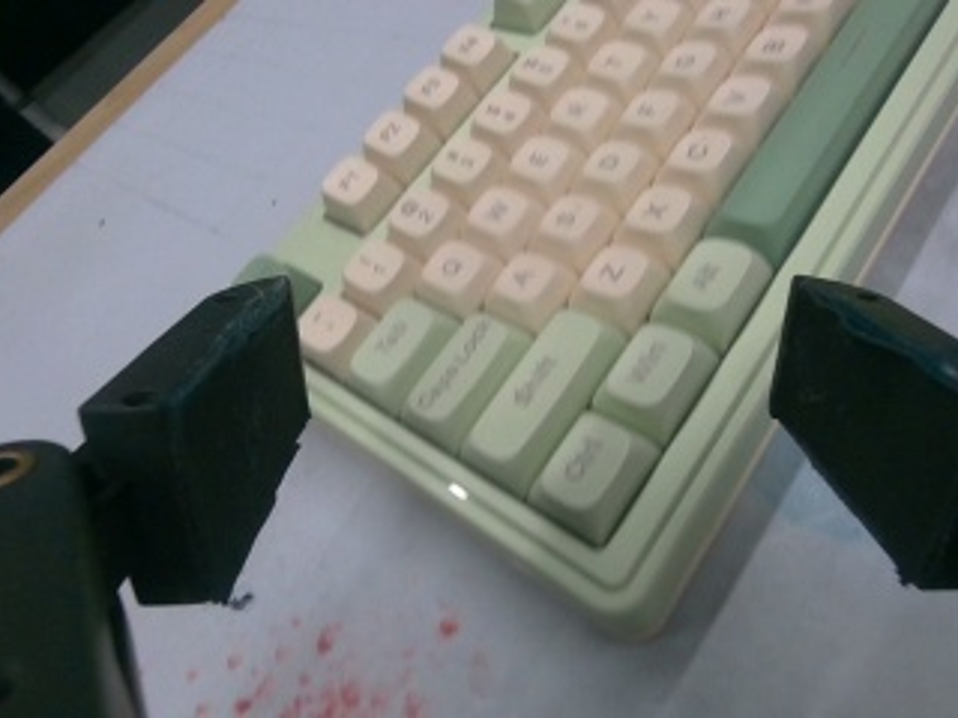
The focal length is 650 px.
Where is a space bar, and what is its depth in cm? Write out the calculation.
Location: (764, 216)
Edges: (796, 99), (858, 141)
Span in pixels = √((858 − 796)² + (141 − 99)²) = 75 px
Physical span ≈ 1.7 cm
Depth = focal length × physical span / span in pixels = 650 × 1.7 / 75 = 14.7 cm
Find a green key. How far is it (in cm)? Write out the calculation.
Location: (540, 402)
Edges: (488, 476), (596, 322)
Span in pixels = √((596 − 488)² + (476 − 322)²) = 188 px
Physical span ≈ 3.9 cm
Depth = focal length × physical span / span in pixels = 650 × 3.9 / 188 = 13.5 cm
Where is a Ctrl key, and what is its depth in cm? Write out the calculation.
Location: (600, 465)
Edges: (564, 524), (621, 429)
Span in pixels = √((621 − 564)² + (524 − 429)²) = 111 px
Physical span ≈ 2.1 cm
Depth = focal length × physical span / span in pixels = 650 × 2.1 / 111 = 12.3 cm
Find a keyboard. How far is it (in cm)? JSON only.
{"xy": [636, 157], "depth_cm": 15.8}
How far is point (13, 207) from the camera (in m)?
0.378
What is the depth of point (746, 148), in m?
0.152
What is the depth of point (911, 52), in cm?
15.5
